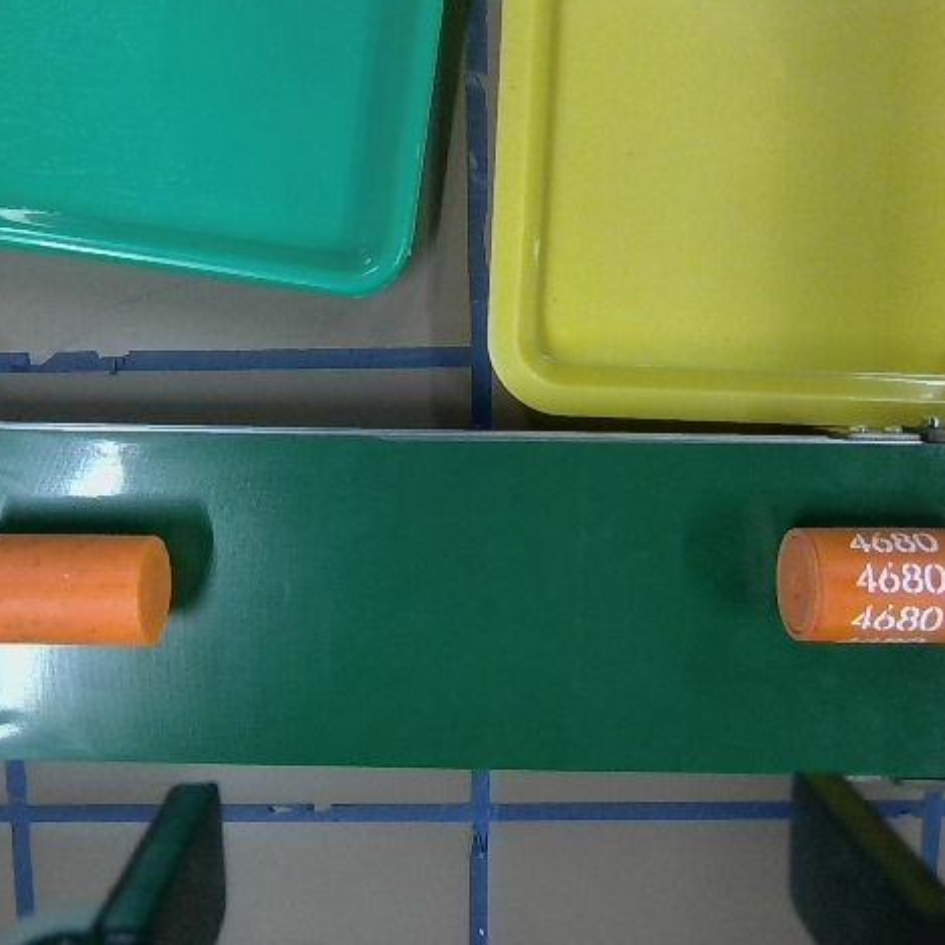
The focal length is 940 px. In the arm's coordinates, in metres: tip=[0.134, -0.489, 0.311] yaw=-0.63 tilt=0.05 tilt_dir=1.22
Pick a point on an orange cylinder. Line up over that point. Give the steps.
Orange cylinder: at (851, 583)
Where the gripper would land: (469, 560)
Error right in the image ~ 0.151 m
Error up in the image ~ -0.008 m
Image right, in the arm's axes = (cos(yaw), sin(yaw)) = (cos(-0.63), sin(-0.63)) = (0.808, -0.589)
Image up, in the arm's axes = (-sin(yaw), cos(yaw)) = (0.589, 0.808)
Move = error right * image right + error up * image up = 0.151 * (0.808, -0.589) + (-0.008) * (0.589, 0.808) = (0.117, -0.095) m
Target = tip + move = (0.134, -0.489) + (0.117, -0.095) = (0.251, -0.584) m
Length of the move = sqrt(0.117**2 + (-0.095)**2) = 0.151 m
Lined up to begin with (within 0.02 m)? 0.151 >= 0.02, so no
